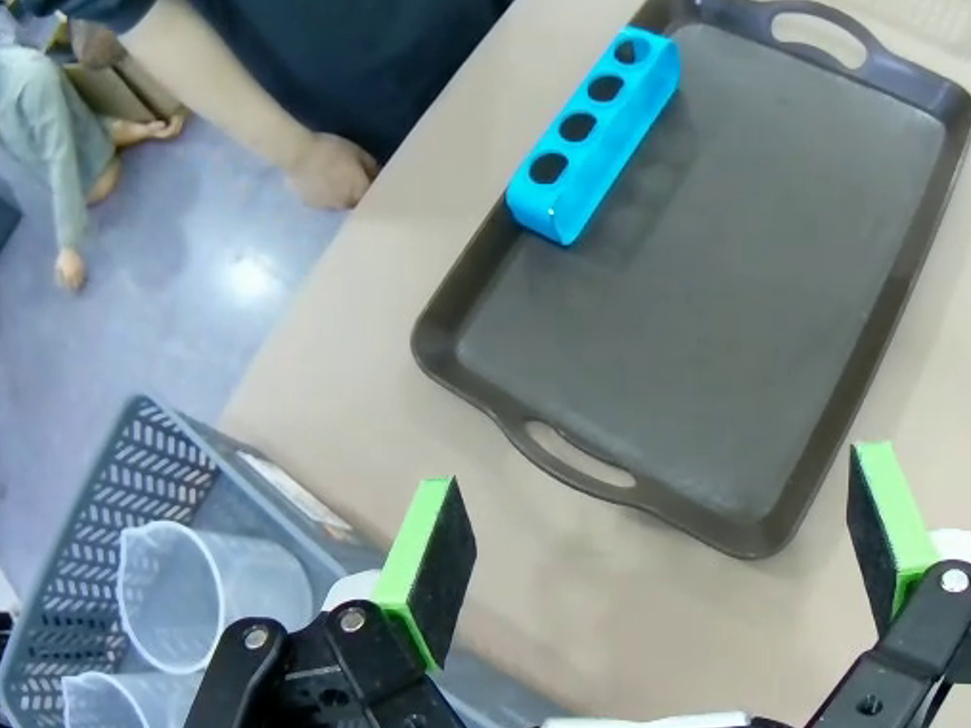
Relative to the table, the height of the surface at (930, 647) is 36 cm.
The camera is 46 cm above the table.
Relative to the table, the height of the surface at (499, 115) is 0 cm.
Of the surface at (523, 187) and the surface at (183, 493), the surface at (523, 187) is higher.
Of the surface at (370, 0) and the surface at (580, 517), the surface at (370, 0) is higher.
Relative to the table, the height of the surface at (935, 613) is 36 cm.
